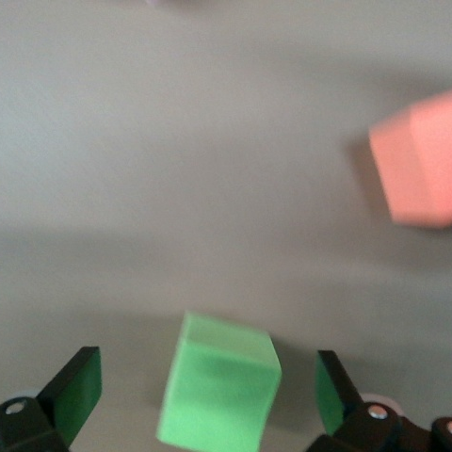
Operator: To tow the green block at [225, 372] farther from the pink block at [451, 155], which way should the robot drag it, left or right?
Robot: Left.
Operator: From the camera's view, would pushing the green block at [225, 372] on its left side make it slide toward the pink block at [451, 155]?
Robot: Yes.
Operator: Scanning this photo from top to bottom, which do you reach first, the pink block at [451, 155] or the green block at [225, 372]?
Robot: The pink block.
